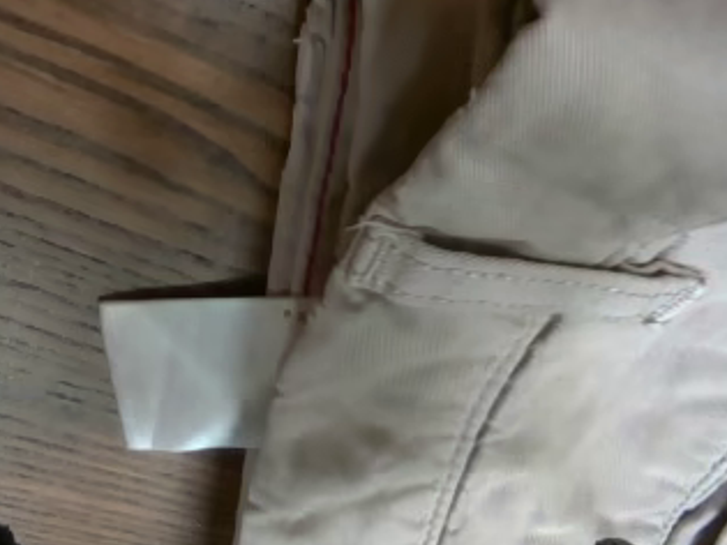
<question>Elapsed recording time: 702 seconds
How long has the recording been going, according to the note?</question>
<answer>702 seconds</answer>
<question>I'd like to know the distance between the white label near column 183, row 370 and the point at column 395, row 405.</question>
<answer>~1.7 in</answer>
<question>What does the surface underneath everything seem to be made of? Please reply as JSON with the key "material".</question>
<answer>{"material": "wood or a wood-look finish"}</answer>
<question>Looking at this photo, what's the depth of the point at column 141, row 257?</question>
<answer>~5.3 in</answer>
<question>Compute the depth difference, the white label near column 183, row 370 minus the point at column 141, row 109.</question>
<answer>~1.0 in</answer>
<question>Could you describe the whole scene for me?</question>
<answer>A light beige garment, with stitched seams and a belt loop, lies on a brown surface with a wood grain. A pale, slightly shiny tag sticks out from its edge on the left, and a dark red line runs along the folded fabric near the top.</answer>
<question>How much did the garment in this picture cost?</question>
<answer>The photo can't tell me that.</answer>
